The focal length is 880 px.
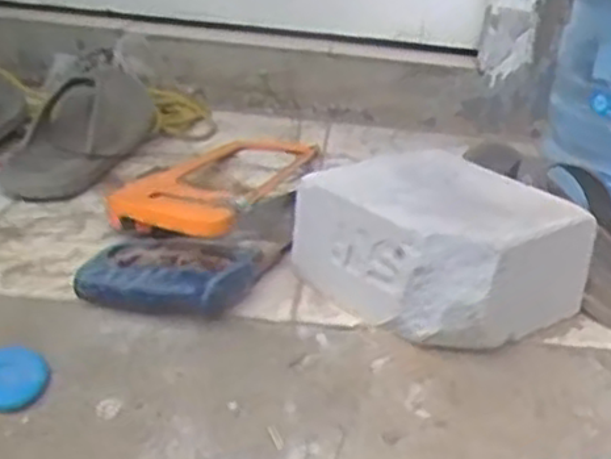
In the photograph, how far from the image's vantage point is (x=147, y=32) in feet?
4.110

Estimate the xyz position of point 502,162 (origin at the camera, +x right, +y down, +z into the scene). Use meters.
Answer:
(0.199, -0.068, 0.881)

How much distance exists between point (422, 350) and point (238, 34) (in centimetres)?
70.7

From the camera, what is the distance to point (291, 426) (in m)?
0.650

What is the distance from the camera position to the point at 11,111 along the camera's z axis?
1056 mm

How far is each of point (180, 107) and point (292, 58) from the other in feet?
0.582

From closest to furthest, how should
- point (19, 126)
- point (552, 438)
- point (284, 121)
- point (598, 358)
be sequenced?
point (552, 438)
point (598, 358)
point (19, 126)
point (284, 121)

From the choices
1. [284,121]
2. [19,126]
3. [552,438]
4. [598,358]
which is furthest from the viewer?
[284,121]

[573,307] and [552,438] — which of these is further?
[573,307]

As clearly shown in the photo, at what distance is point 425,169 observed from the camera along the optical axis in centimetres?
80.8

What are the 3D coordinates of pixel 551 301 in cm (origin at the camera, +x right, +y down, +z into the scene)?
(20.5, 6.0, 72.8)

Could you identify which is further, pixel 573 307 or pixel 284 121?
pixel 284 121

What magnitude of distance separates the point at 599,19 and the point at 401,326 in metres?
0.424

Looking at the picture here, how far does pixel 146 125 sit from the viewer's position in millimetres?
1096

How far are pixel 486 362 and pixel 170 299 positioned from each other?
0.257 meters

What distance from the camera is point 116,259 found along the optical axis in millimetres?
748

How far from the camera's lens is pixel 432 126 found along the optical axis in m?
1.279

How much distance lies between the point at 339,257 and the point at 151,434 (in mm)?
209

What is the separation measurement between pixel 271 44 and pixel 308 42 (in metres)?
0.053

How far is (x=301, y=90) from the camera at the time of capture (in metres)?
1.256

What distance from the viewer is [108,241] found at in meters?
0.838

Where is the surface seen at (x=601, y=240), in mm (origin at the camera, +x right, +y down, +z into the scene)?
(265, 10, 779)

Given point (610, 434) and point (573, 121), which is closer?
point (610, 434)
